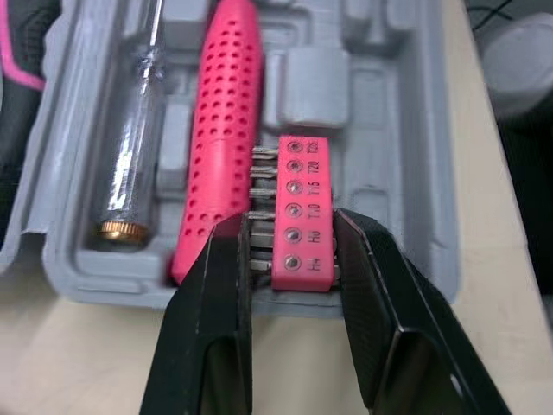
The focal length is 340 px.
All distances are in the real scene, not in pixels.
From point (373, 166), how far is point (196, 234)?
0.067 meters

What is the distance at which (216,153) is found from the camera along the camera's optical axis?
0.336ft

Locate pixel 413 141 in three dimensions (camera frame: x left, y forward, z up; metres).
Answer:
(-0.046, 0.114, 0.022)

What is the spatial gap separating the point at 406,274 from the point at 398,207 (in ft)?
0.189

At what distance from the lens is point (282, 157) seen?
105mm

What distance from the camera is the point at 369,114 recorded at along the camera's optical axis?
0.413ft

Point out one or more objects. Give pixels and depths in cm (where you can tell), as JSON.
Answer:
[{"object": "clear screwdriver", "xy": [130, 165]}, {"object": "pink bit holder", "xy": [305, 212], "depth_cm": 9.7}]

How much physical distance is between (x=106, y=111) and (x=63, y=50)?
0.88 inches

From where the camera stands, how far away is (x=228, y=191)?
0.326 ft

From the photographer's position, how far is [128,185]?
0.102 meters

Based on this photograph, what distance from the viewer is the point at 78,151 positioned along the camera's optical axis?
96 mm

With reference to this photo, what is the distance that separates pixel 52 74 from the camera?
10.1 centimetres

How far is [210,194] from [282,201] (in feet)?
0.069

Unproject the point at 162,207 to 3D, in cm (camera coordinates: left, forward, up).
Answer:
(3.8, 11.2, 0.0)

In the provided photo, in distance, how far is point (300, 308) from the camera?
9.1cm
